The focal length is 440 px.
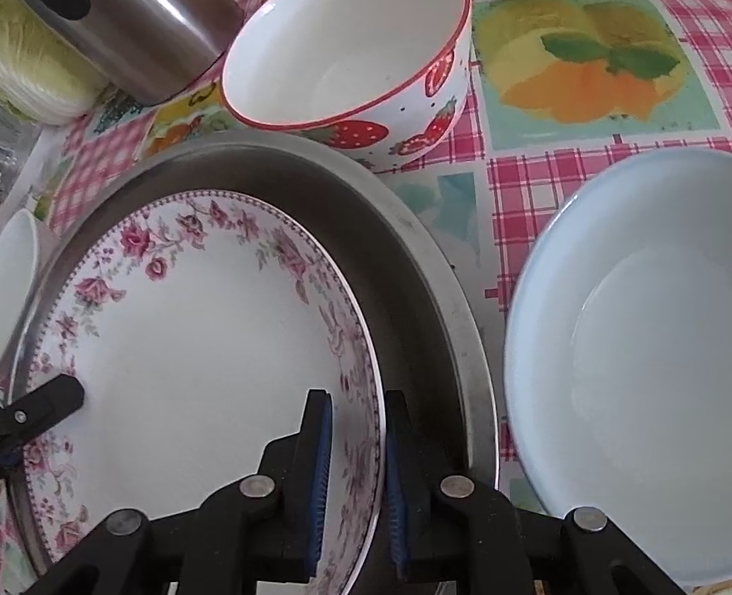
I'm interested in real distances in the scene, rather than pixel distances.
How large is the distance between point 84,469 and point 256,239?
135 millimetres

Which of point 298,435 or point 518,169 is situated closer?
point 298,435

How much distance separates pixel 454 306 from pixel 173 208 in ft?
0.391

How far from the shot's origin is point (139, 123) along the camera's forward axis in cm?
30.8

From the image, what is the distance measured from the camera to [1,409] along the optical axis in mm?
127

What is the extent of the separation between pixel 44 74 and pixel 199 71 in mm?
170

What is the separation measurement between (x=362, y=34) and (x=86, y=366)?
213 mm

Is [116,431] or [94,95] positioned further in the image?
[94,95]

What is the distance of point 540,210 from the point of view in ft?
0.528

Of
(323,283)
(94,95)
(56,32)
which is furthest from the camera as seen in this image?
(94,95)

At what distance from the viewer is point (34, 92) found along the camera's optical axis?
0.948 ft

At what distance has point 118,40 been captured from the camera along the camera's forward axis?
24.4 cm

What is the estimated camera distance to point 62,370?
0.560 feet

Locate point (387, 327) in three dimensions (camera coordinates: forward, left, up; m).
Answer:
(0.115, -0.006, -0.008)

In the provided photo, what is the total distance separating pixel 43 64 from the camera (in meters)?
0.275

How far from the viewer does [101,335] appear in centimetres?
17.5

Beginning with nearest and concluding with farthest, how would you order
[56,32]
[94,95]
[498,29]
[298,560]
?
[298,560] → [498,29] → [56,32] → [94,95]

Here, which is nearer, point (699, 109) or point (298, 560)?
point (298, 560)

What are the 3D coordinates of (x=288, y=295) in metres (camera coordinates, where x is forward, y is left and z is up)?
(0.144, 0.026, 0.001)

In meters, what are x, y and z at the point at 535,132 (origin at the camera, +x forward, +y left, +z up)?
(0.171, -0.075, 0.071)

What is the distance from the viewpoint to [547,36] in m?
0.181

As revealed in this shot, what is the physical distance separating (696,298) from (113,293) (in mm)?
225

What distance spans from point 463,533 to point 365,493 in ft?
0.140
